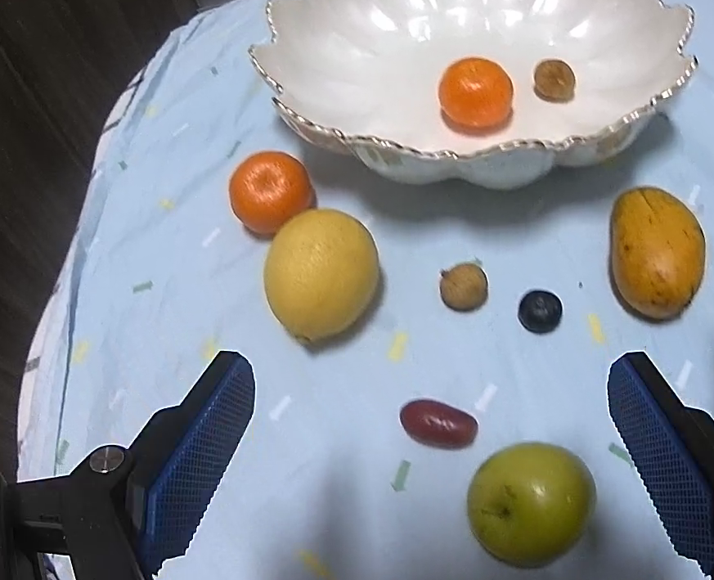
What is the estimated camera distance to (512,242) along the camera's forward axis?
0.846 ft

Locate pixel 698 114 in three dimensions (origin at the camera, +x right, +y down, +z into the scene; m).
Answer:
(0.229, -0.114, 0.266)

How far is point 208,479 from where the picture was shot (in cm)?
9.2

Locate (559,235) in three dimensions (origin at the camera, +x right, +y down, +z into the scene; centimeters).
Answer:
(10.8, -2.8, 25.3)

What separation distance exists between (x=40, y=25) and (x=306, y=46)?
611 mm

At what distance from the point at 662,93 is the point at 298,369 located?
0.237m

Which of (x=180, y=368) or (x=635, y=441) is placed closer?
(x=635, y=441)

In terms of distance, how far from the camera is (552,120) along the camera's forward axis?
28.6 centimetres

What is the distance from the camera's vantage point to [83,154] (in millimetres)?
871

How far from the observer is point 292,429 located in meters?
0.232

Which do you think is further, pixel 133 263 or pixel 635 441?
pixel 133 263

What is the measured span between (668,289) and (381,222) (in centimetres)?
15.8

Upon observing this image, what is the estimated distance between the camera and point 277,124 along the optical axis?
337 mm

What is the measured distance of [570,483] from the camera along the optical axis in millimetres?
156

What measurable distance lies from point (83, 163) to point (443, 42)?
2.724ft

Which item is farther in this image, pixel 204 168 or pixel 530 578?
pixel 204 168

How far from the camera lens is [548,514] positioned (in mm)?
152
